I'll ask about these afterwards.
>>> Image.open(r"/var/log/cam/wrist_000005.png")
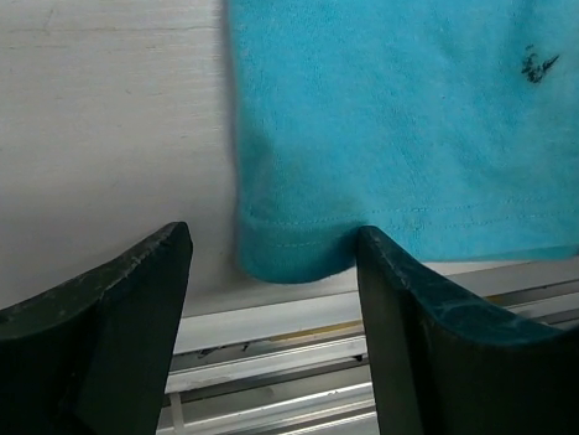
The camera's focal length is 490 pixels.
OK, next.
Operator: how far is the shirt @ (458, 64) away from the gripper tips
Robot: 7.9 centimetres
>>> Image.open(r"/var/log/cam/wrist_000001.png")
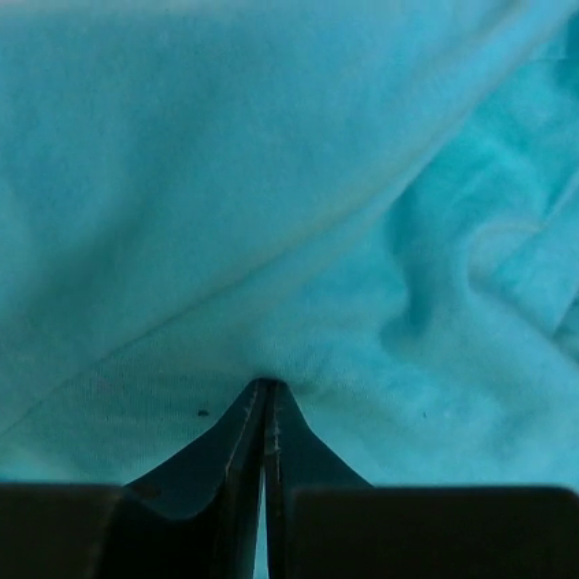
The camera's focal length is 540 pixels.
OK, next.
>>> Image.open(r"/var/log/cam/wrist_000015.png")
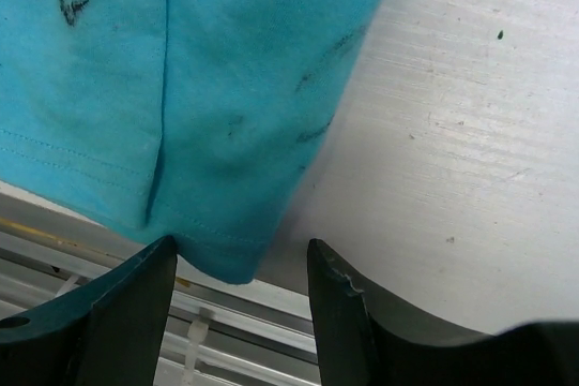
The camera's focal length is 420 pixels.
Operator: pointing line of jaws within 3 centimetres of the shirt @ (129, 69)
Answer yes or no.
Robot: No
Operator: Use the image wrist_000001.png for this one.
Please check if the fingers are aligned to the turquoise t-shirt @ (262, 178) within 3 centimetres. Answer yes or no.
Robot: No
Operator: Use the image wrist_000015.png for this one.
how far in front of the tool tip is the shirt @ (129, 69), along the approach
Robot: 3.2 centimetres
